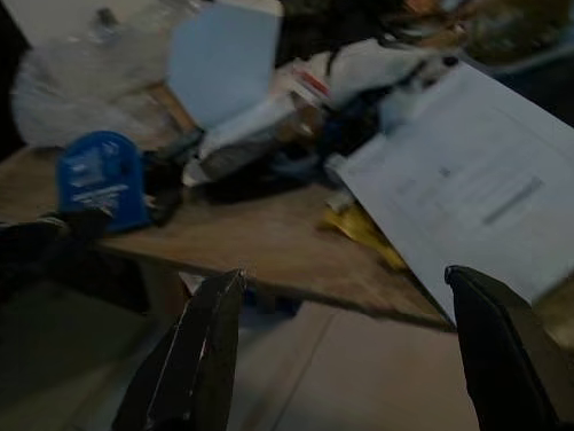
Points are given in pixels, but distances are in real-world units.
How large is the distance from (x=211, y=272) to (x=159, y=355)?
22.5 cm

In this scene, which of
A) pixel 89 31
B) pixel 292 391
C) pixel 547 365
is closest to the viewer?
pixel 547 365

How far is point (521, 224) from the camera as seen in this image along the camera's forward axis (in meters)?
0.22

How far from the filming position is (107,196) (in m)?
0.35

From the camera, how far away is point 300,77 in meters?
0.36

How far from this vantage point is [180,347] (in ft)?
0.25

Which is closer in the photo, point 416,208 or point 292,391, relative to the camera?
point 416,208

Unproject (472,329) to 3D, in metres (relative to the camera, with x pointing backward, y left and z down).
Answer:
(-0.089, -0.036, 0.022)

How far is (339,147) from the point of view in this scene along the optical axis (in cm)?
33.4

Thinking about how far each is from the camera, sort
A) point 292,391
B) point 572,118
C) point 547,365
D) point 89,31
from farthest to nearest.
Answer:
point 292,391, point 89,31, point 572,118, point 547,365

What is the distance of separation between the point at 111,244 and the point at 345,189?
17.4 centimetres

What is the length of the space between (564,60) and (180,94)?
0.28 meters

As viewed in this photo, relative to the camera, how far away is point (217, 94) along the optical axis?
38.5 cm

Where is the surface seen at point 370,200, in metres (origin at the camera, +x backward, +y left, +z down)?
(-0.291, -0.053, -0.010)

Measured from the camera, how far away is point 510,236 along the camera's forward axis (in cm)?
22.2

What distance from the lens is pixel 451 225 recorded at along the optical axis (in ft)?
0.81

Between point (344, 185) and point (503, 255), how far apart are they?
0.417ft

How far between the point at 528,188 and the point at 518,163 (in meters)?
0.02

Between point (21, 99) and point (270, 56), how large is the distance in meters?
0.28

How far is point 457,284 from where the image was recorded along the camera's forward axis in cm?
10.0

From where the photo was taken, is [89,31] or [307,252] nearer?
[307,252]

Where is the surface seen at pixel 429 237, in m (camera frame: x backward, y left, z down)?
(-0.251, -0.078, 0.012)
